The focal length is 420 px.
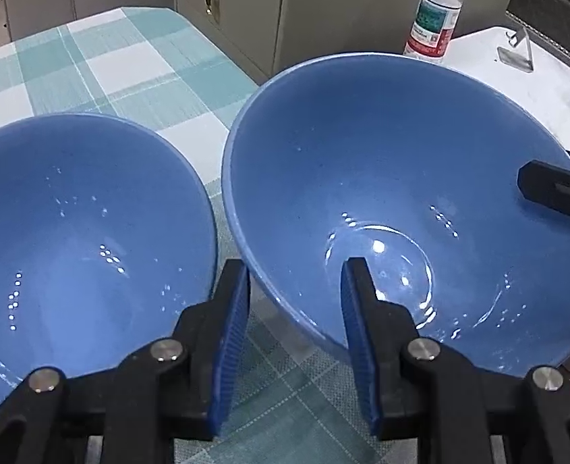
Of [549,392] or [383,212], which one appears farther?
[383,212]

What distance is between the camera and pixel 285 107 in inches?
7.48

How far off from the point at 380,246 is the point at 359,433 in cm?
11.1

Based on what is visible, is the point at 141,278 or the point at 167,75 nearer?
the point at 141,278

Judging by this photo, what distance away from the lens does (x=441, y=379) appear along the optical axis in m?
0.072

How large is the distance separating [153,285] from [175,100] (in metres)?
0.211

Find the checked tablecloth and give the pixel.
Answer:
[83,66]

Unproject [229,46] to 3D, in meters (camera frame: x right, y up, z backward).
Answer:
(-0.103, 0.330, -0.689)

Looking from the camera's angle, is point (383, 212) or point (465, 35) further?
point (465, 35)

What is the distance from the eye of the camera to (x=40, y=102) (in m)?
0.342

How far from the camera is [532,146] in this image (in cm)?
18.5

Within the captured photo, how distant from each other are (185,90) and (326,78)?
21.8cm

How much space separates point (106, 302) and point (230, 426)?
0.099 metres

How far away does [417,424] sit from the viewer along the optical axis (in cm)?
7.2

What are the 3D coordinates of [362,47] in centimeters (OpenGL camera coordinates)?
(13.5, 31.7, -65.9)

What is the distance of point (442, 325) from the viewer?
19.7 centimetres

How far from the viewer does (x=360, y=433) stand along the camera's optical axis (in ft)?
0.720

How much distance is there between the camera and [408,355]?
8.1 centimetres
